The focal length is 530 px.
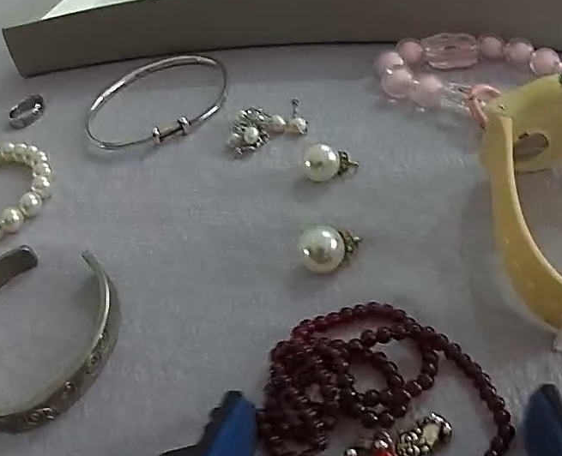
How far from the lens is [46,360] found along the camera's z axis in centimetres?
14.9

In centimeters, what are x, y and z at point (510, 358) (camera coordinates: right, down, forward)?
(5.7, 3.3, 12.2)

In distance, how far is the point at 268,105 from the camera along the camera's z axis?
215 millimetres

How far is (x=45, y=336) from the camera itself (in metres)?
0.155

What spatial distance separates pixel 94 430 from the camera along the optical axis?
0.428 ft

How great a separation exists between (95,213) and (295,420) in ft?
0.367

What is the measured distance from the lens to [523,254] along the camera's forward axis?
4.73 inches

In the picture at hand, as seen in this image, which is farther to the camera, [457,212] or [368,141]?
[368,141]

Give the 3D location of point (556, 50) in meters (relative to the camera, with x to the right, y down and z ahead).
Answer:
(0.125, -0.087, 0.215)

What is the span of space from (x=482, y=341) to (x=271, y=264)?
6.5 cm

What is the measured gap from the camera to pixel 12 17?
15.36 inches

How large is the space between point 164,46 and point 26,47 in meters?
0.091

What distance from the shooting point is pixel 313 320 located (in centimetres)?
14.0

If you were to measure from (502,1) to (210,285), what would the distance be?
0.559 feet

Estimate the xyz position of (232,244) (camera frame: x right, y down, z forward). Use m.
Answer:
(-0.015, 0.005, 0.166)

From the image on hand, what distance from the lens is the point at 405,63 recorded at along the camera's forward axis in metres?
0.211

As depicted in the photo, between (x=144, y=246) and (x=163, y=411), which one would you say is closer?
(x=163, y=411)

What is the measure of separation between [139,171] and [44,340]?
0.075 meters

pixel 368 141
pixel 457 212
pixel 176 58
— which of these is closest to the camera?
pixel 457 212

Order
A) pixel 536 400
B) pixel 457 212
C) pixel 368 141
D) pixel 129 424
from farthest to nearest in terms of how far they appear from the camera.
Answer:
pixel 368 141 > pixel 457 212 > pixel 129 424 > pixel 536 400

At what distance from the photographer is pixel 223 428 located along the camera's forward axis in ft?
0.334

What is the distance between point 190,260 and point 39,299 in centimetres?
5.6

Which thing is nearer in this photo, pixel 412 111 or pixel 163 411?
pixel 163 411
